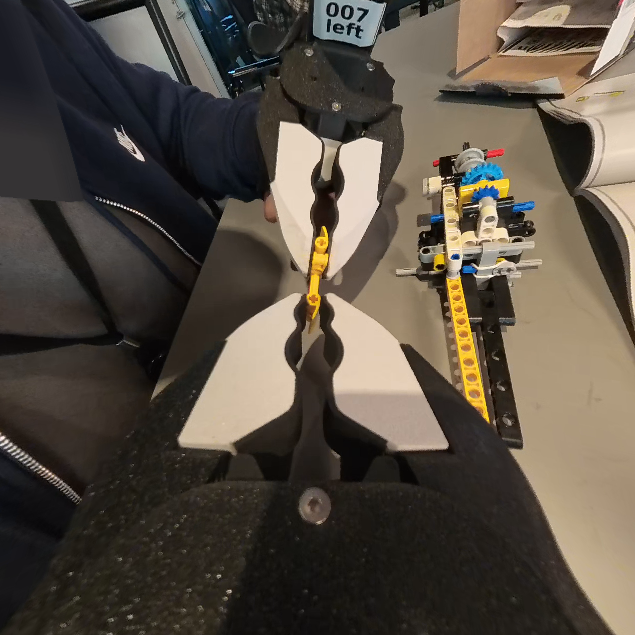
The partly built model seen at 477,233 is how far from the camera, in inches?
6.2in
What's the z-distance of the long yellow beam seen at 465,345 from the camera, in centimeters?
14.5cm
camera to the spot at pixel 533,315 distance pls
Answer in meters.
0.164m
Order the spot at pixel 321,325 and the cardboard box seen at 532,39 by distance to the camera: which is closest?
the spot at pixel 321,325
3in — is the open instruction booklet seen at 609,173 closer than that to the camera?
no
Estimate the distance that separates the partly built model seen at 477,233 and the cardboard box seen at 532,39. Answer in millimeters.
393mm
